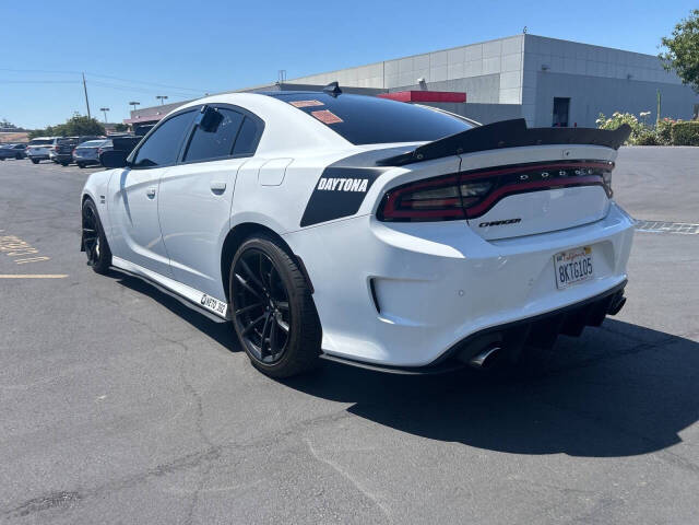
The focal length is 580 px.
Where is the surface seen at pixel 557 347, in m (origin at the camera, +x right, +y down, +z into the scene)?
(1.38, 0.56, 3.86)

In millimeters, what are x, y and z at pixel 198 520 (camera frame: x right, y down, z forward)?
(-572, 972, 2197)

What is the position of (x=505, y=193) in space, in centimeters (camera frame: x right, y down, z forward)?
(72, -32, 269)

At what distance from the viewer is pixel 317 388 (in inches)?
131

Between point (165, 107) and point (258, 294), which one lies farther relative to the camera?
point (165, 107)

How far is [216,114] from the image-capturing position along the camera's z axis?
403cm

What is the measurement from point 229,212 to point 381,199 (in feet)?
4.00

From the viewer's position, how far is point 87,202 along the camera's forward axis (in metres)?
5.96

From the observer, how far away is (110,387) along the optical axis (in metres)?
3.39

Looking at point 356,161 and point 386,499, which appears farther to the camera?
point 356,161

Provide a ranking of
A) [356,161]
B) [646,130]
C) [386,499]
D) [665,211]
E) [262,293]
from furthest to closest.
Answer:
[646,130], [665,211], [262,293], [356,161], [386,499]

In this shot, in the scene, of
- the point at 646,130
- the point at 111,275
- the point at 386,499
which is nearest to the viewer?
the point at 386,499

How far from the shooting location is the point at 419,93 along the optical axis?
28062 mm

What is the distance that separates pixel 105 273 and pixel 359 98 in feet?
11.8

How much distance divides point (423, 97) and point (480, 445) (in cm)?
2726

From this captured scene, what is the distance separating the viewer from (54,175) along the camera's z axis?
25.8m

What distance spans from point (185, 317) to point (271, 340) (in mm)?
1630

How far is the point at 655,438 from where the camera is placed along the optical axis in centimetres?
269

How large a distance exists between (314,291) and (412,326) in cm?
59

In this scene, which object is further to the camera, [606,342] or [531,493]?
[606,342]

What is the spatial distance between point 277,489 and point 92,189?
439cm

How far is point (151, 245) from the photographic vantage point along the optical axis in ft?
15.2

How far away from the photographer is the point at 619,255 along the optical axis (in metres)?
3.21
